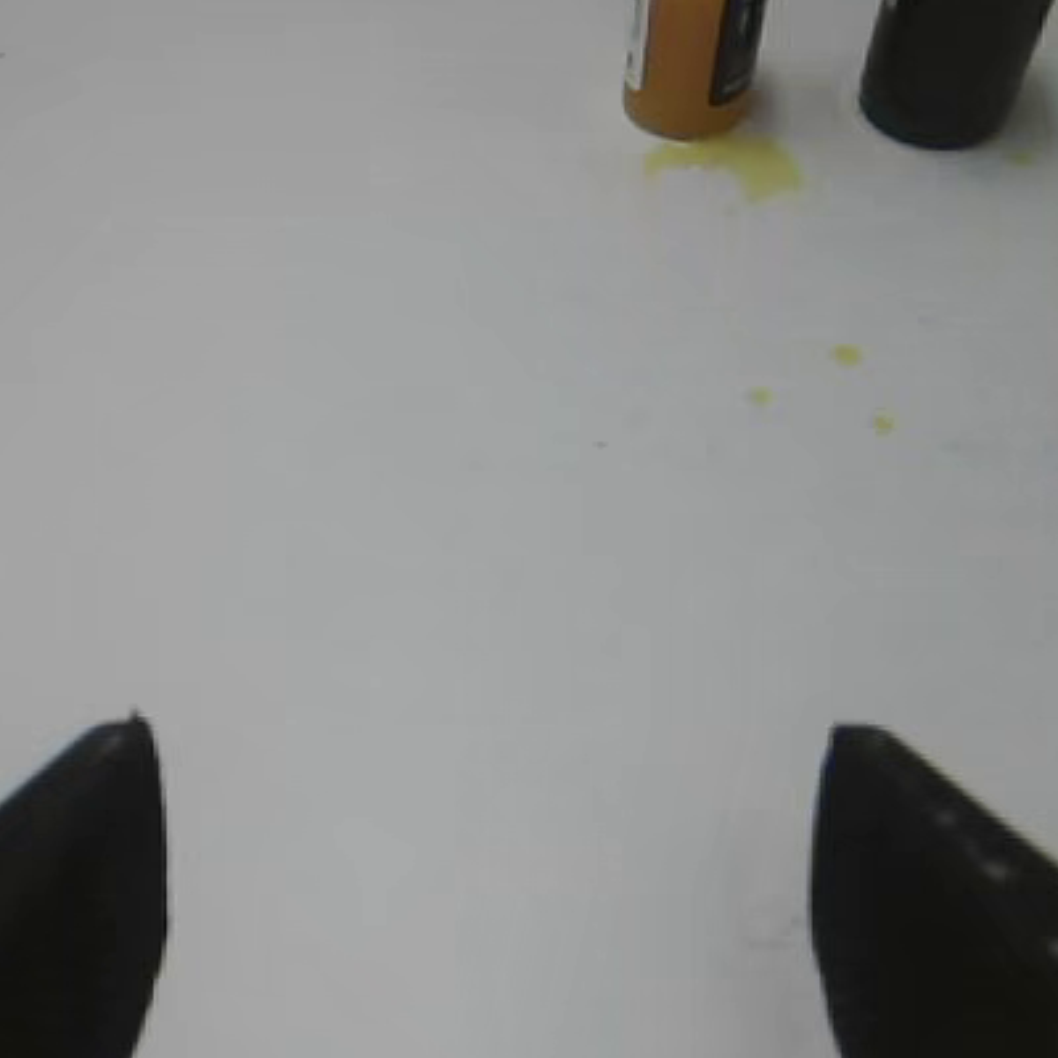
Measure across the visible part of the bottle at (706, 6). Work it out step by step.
Physical size ≈ 4.3 cm
Opposite edges: (633, 0), (762, 12)
Size in the image = √((762 − 633)² + (12 − 0)²) = 130 px
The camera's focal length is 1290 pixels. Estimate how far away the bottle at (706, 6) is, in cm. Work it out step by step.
Distance from the camera = focal length × physical size ÷ size in the image = 1290 × 4.3 ÷ 130 = 42.7 cm
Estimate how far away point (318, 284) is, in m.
0.428
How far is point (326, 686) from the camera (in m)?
0.334
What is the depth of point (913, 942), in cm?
9.6
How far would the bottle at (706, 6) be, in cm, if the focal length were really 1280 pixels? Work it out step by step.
Distance from the camera = focal length × physical size ÷ size in the image = 1280 × 4.3 ÷ 130 = 42.3 cm
